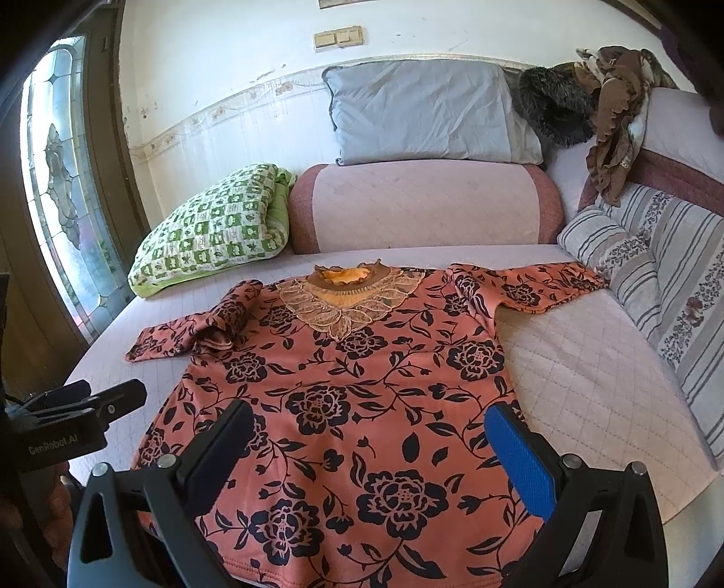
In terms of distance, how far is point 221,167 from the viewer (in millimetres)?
949

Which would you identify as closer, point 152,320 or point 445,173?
point 152,320

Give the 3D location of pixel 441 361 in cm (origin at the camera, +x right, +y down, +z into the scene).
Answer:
(10.2, 6.1, 36.3)

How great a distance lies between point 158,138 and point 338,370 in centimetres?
142.2

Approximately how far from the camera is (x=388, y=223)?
2.368 feet

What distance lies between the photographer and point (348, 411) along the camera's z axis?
304 millimetres

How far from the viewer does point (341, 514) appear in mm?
206

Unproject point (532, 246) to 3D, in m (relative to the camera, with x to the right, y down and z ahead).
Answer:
(0.460, -0.192, 0.654)

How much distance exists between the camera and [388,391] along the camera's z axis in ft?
1.069

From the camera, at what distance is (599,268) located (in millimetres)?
465

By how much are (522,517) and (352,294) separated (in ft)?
1.479

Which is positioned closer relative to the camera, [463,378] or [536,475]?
[536,475]

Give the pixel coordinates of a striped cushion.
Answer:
[656, 289]

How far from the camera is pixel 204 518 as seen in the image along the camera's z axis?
200 millimetres

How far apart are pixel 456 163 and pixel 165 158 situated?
1.293 metres

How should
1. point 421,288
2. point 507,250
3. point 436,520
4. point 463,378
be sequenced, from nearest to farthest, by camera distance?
point 436,520
point 463,378
point 421,288
point 507,250

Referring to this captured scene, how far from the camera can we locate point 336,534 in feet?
0.623

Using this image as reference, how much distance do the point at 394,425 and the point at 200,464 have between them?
0.806 feet
